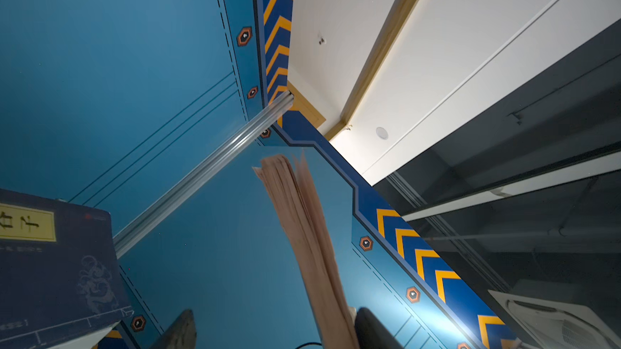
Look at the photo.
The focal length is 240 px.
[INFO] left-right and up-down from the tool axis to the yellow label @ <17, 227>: Left by 22.4cm; down by 3.7cm
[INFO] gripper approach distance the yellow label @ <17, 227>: 11.3cm
